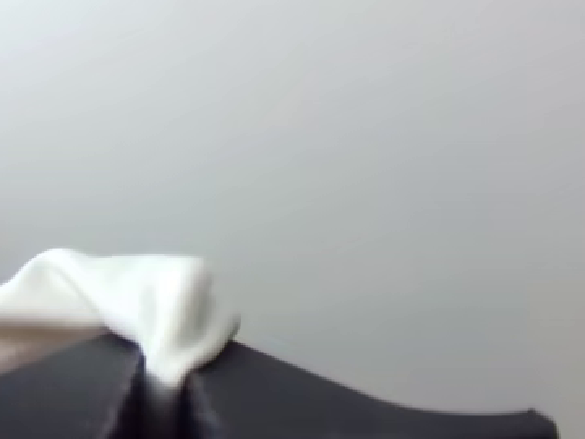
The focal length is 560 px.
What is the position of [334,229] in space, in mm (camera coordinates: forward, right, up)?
(597, 45, -11)

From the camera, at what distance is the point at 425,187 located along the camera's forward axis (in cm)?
56.4

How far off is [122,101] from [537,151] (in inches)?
18.11

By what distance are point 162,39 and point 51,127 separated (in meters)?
0.19

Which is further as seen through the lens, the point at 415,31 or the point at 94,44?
the point at 94,44

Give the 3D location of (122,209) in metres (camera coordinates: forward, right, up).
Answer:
(0.647, -0.203, 0.011)

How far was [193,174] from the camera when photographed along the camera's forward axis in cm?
61.5

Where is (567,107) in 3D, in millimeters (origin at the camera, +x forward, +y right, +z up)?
(511, 286, 106)

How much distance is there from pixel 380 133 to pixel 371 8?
12.5cm

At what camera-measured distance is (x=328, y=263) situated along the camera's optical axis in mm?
608

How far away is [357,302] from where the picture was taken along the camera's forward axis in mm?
613

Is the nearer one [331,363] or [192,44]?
[192,44]

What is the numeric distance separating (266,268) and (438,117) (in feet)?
0.82

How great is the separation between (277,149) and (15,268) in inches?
16.35

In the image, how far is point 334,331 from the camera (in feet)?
2.06

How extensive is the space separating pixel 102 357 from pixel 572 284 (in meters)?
0.59

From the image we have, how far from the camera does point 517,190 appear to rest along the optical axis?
0.54m

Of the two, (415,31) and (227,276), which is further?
(227,276)

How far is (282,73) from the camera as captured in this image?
1.851ft

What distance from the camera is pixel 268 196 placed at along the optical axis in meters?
0.60

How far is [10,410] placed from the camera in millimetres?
49
